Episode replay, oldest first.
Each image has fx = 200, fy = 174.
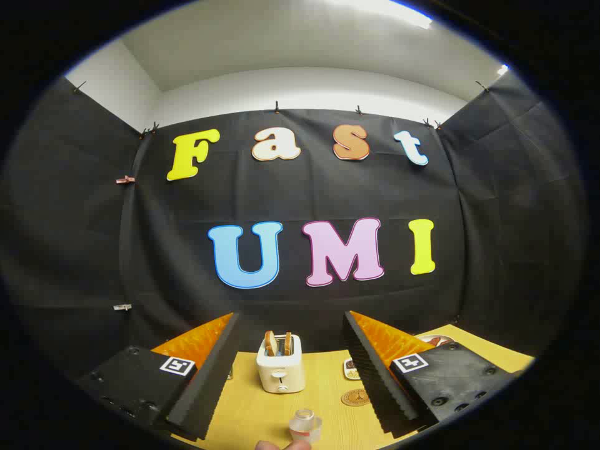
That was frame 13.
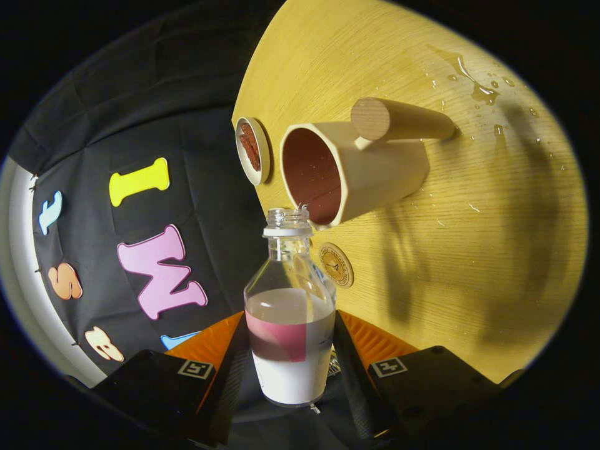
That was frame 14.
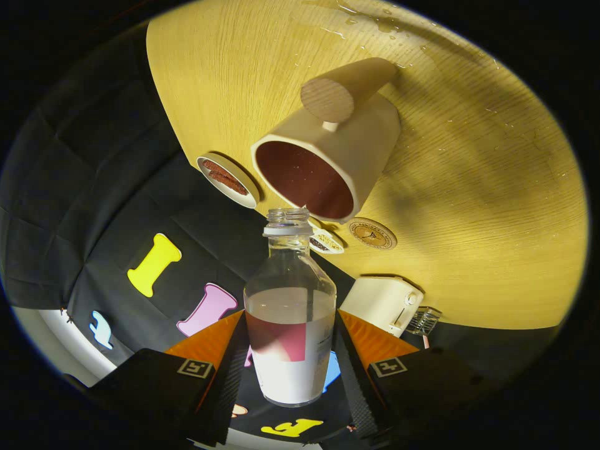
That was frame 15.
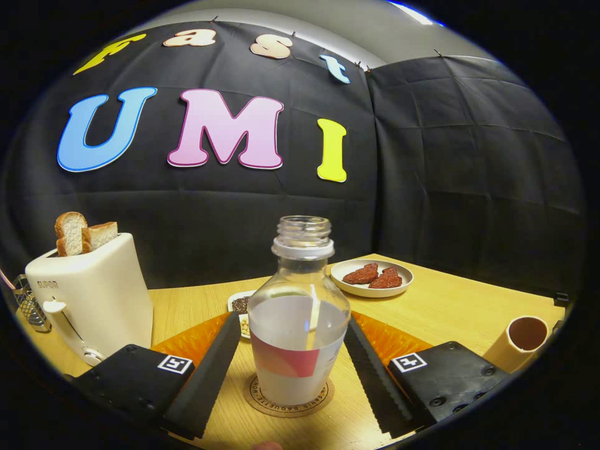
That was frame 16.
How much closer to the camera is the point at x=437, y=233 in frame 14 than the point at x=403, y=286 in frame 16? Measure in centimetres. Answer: 19 cm
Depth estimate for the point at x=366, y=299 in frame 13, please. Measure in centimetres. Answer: 80 cm
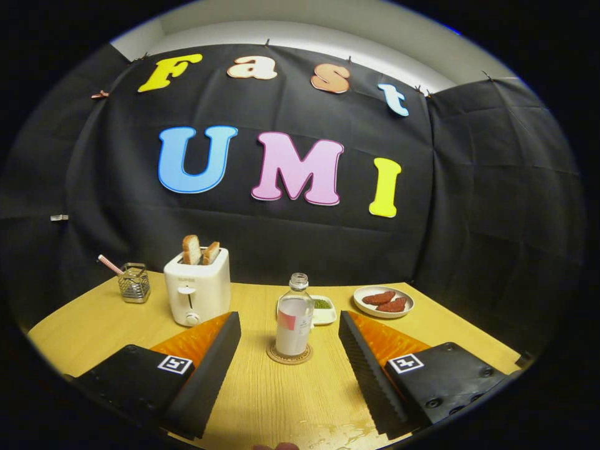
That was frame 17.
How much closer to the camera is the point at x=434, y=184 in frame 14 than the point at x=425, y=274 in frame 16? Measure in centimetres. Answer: 32 cm
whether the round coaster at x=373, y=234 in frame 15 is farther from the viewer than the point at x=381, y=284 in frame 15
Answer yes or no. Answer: no
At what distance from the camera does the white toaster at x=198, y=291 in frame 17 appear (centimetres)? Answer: 34 cm
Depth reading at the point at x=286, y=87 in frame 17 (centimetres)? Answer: 71 cm
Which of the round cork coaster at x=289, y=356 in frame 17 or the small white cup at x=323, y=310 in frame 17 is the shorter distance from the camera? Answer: the round cork coaster
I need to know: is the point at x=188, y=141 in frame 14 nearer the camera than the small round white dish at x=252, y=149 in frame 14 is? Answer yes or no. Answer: no
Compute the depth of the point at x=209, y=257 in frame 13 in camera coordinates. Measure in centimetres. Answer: 77 cm
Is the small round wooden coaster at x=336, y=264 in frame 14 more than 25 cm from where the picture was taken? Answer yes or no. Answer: yes
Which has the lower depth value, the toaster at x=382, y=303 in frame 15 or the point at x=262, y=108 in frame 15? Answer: the point at x=262, y=108 in frame 15
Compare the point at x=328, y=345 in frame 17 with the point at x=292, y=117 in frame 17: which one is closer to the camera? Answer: the point at x=328, y=345 in frame 17
